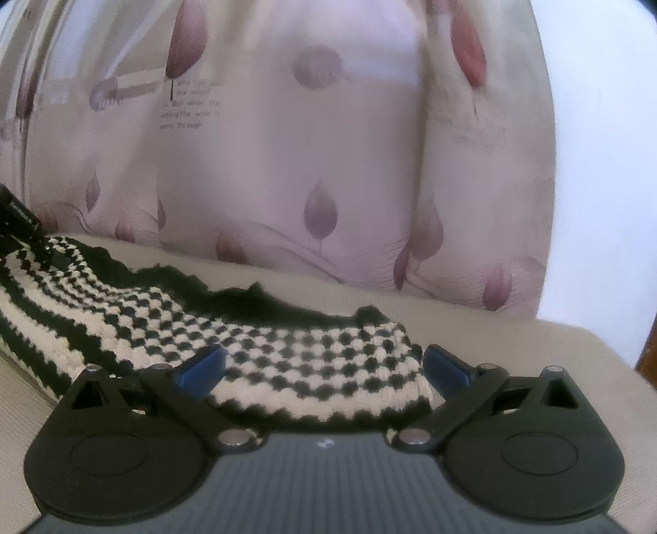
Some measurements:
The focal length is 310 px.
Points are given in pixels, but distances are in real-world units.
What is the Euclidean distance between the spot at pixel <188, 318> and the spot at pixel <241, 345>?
approx 5.3 cm
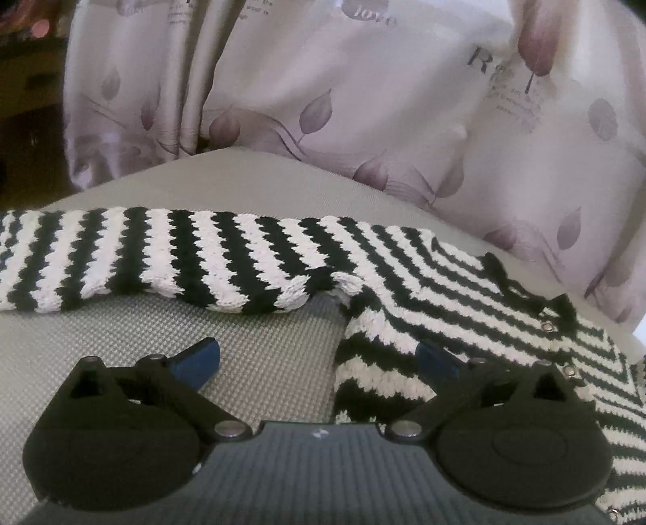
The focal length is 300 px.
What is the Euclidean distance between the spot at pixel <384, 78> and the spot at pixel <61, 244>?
approx 49.6 cm
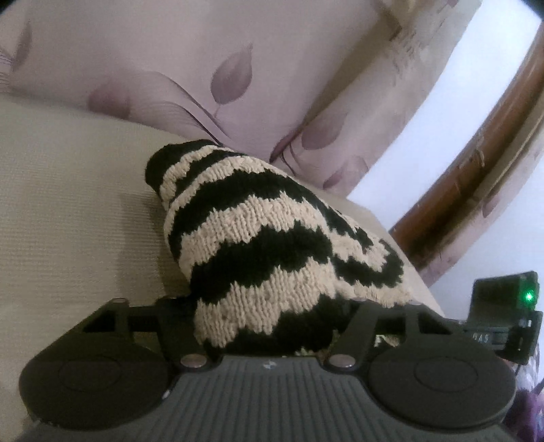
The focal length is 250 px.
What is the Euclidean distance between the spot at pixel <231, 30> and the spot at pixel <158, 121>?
approx 14.8 cm
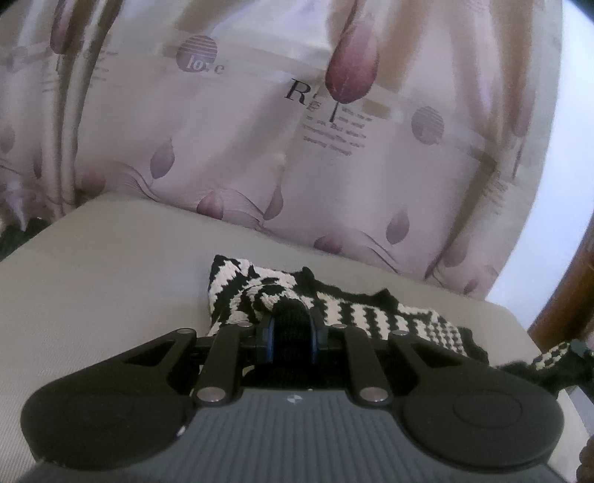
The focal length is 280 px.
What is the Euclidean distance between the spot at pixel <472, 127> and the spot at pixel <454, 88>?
approx 9.2 cm
